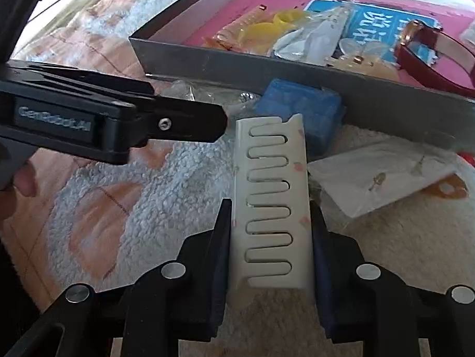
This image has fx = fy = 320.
Q1. Would 'it's to the left of the white comb-like hair clip' be a correct hint for locating the red watch in this photo?
A1. No.

Q2. A time-of-flight sensor at the camera times light round trips. Which gives the shorter round trip: the red watch or the white comb-like hair clip?
A2. The white comb-like hair clip.

Q3. From the camera's view, to catch the white comb-like hair clip before it topples sideways into the red watch, put the support on its left or right side?
A3. Right.

Q4. If depth keying removed only the more distant of the red watch and the white comb-like hair clip, would the white comb-like hair clip disappear from the picture?
A4. No.

